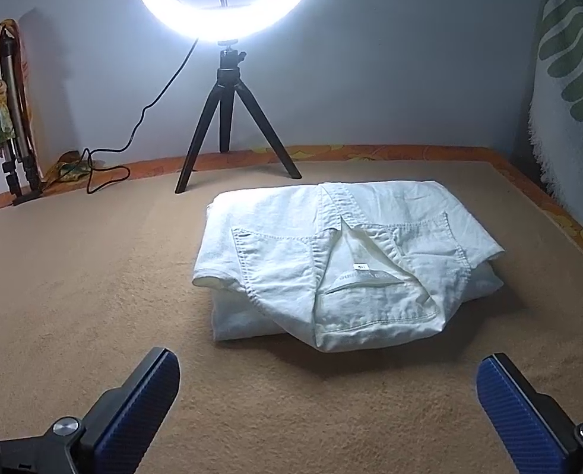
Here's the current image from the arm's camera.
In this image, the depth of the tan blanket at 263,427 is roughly 21.6 cm.
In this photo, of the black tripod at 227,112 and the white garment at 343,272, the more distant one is the black tripod.
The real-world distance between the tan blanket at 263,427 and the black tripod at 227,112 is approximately 44.4 cm.
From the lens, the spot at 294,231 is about 34.6 cm away.
